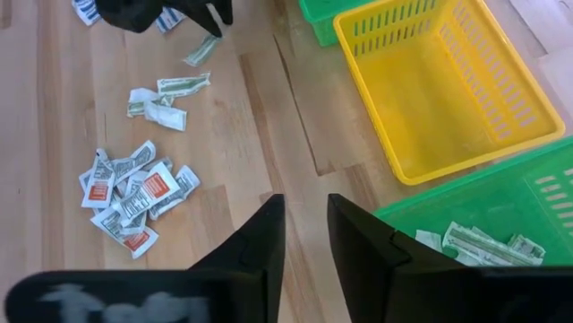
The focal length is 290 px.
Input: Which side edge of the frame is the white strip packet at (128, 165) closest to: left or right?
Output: Left
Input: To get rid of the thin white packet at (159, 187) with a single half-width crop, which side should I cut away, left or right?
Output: Left
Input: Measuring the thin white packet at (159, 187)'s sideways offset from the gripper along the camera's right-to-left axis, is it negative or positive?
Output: Positive
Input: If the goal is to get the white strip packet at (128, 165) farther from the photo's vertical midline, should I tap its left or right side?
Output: Right
